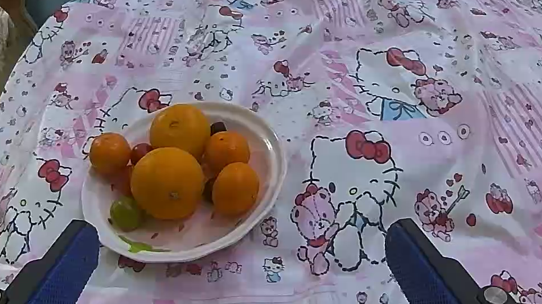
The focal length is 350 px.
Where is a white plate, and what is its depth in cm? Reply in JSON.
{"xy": [162, 241], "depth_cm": 28.7}
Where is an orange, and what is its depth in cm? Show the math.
Position in the image: (168, 180)
Opposite edges: (130, 183), (204, 183)
Size in the image = 204 - 130 = 74 px
Real size ≈ 6.3 cm
Depth = focal length * real size / size in the image = 350 * 6.3 / 74 = 29.8 cm
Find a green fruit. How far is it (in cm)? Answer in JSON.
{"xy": [127, 216], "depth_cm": 29.3}
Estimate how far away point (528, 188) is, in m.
0.229
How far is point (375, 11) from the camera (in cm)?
47.8
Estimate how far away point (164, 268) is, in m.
0.265
